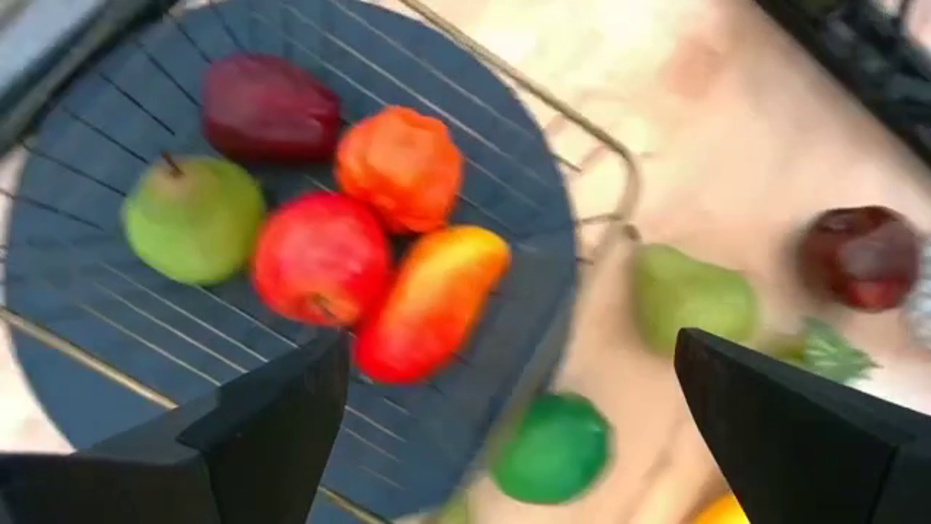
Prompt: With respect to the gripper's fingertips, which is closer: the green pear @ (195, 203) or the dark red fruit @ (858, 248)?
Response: the green pear

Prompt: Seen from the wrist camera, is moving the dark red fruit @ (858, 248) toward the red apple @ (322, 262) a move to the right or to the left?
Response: left

